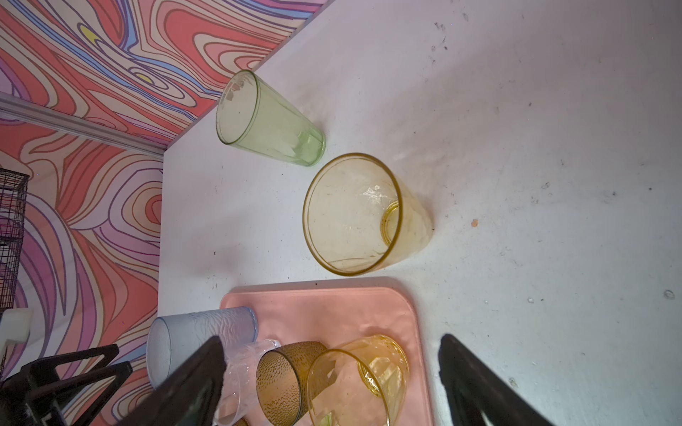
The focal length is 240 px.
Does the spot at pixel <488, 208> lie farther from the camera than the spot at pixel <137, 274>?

no

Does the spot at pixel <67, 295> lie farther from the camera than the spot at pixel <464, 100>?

yes

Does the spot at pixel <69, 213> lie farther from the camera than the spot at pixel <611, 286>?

yes

